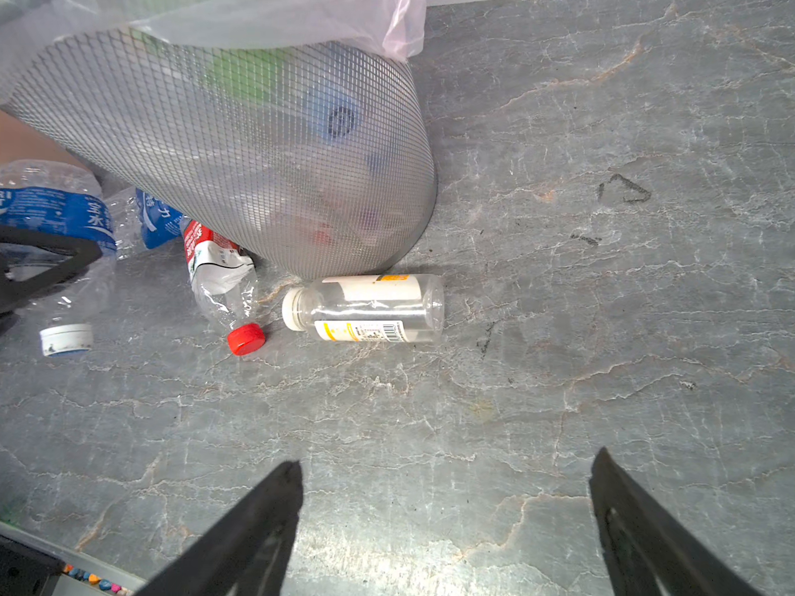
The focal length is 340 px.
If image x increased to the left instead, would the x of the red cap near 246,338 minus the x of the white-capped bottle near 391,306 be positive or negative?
positive
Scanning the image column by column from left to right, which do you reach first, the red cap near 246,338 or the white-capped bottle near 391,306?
the red cap
